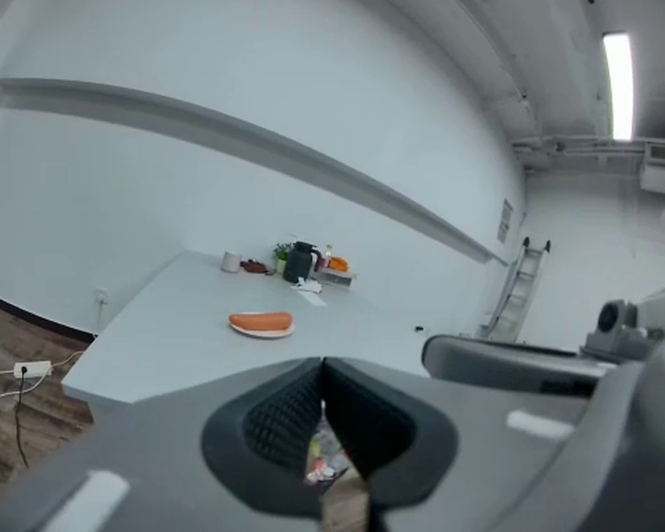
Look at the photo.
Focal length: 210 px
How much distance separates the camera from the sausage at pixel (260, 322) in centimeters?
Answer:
48.3
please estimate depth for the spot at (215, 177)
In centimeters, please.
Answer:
94.7
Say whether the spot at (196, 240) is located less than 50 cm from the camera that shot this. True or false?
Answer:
False
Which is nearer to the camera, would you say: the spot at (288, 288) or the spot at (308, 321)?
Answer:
spot at (308, 321)
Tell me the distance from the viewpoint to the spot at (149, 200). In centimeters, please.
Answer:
81.3
